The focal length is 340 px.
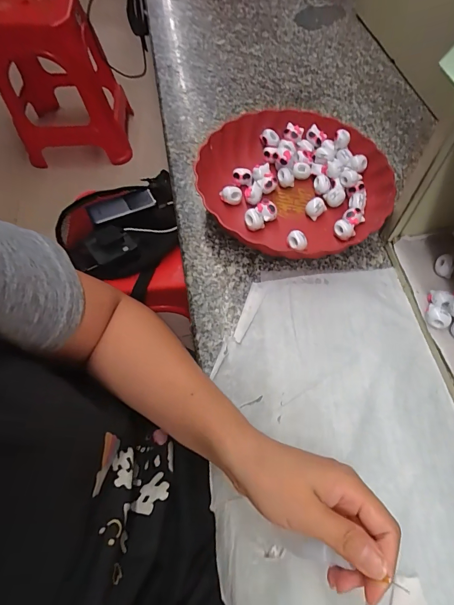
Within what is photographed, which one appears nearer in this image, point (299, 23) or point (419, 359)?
point (419, 359)

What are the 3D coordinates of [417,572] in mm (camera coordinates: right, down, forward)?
(153, 214, 244)

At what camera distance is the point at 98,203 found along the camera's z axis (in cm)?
76.6

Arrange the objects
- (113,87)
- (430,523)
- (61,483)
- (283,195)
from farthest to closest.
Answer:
(113,87) → (283,195) → (430,523) → (61,483)

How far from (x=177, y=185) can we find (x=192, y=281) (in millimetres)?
163

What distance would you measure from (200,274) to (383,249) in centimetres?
23.1

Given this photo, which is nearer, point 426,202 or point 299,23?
point 426,202

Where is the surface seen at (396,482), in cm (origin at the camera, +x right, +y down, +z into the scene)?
(15.3, 15.9, 27.6)

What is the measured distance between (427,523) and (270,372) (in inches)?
7.33

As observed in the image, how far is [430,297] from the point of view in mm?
337

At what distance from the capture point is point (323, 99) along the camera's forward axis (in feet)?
1.87

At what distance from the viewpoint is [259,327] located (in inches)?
14.18

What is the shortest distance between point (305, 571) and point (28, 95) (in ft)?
7.38

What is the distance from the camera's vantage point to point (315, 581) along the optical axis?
0.25 metres

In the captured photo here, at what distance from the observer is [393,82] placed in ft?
1.95

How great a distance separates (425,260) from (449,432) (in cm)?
20.3

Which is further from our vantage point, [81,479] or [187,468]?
[187,468]

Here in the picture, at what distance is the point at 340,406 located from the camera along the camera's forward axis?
0.31m

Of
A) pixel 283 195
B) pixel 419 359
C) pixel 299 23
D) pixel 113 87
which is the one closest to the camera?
pixel 419 359

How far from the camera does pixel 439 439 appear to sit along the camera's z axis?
28.5 centimetres

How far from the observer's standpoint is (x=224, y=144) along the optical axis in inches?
18.34

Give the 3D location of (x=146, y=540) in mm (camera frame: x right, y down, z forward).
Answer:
(-56, 181, 273)

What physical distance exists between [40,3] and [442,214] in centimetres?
164.5
